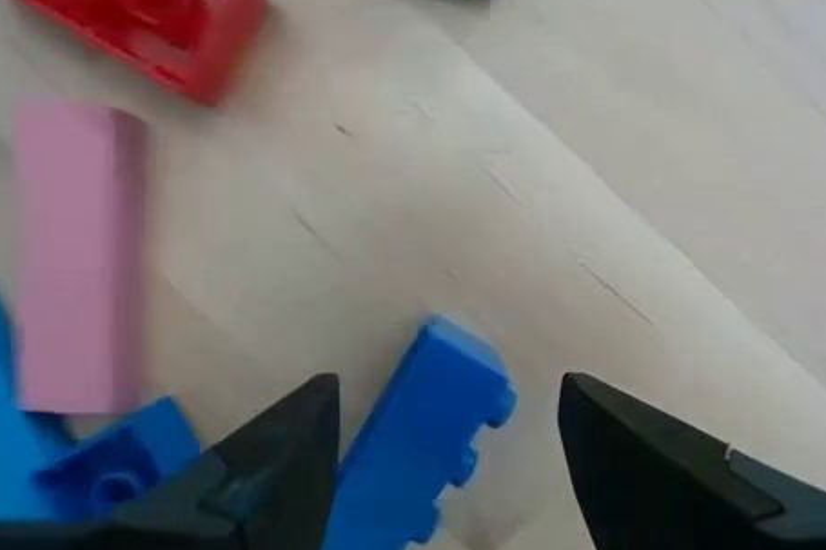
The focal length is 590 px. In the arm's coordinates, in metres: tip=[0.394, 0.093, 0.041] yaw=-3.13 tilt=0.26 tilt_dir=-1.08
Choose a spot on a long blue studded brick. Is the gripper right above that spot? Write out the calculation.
Long blue studded brick: pixel (449, 394)
Going straight down, the gripper lands at: (459, 373)
Gap right in the picture ≈ -0.002 m
Gap up in the picture ≈ -0.004 m
Picture right, in the arm's axes = (cos(yaw), sin(yaw)) = (cos(-3.13), sin(-3.13)) = (-1.000, -0.012)
Picture up, in the arm's axes = (-sin(yaw), cos(yaw)) = (0.012, -1.000)
Move = gap right × picture right + gap up × picture up = -0.002 × (-1.000, -0.012) + (-0.004) × (0.012, -1.000) = (0.002, 0.004) m
Target = tip + move = (0.394, 0.093) + (0.002, 0.004) = (0.396, 0.097) m
Distance to move = √(0.002² + 0.004²) = 0.004 m
Lined up (within 0.02 m)? 0.004 < 0.02, so yes
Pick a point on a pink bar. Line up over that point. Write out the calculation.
Pink bar: pixel (78, 138)
Going straight down, the gripper lands at: (459, 373)
Gap right in the picture ≈ -0.090 m
Gap up in the picture ≈ 0.053 m
Picture right, in the arm's axes = (cos(yaw), sin(yaw)) = (cos(-3.13), sin(-3.13)) = (-1.000, -0.012)
Picture up, in the arm's axes = (-sin(yaw), cos(yaw)) = (0.012, -1.000)
Move = gap right × picture right + gap up × picture up = -0.090 × (-1.000, -0.012) + 0.053 × (0.012, -1.000) = (0.091, -0.052) m
Target = tip + move = (0.394, 0.093) + (0.091, -0.052) = (0.485, 0.041) m
Distance to move = √(0.091² + (-0.052)²) = 0.105 m
Lined up before the move (within 0.02 m)? 0.105 ≥ 0.02, so no
